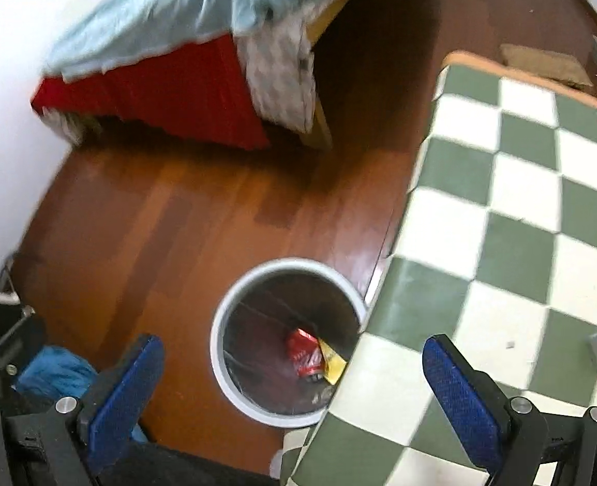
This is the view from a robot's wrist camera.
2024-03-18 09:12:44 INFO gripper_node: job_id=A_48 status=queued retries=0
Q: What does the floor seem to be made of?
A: The floor seems to be made of reddish-brown wood.
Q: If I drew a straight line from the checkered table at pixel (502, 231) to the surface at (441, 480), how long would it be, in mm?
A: about 224 mm
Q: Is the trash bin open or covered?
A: Open at the top
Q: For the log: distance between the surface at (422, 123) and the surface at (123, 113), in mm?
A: about 1045 mm
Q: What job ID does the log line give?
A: A_48
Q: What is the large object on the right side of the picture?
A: It is a table with a green and white checkered top.
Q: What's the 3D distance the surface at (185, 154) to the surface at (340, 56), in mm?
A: about 712 mm
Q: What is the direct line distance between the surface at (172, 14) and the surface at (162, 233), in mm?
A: about 676 mm
